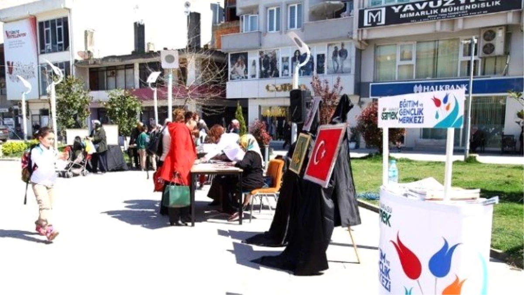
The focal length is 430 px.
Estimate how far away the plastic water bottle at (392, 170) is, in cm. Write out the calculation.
Edge pixels: (393, 158), (393, 183)
Real size ≈ 34.0 cm
Size in the image = 183 - 158 = 25 px
Depth = focal length × real size / size in the image = 430 × 34.0 / 25 = 584.8 cm
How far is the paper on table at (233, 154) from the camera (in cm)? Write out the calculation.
Edge pixels: (223, 152), (244, 152)
Real size ≈ 37.0 cm
Size in the image = 244 - 223 = 21 px
Depth = focal length × real size / size in the image = 430 × 37.0 / 21 = 757.6 cm
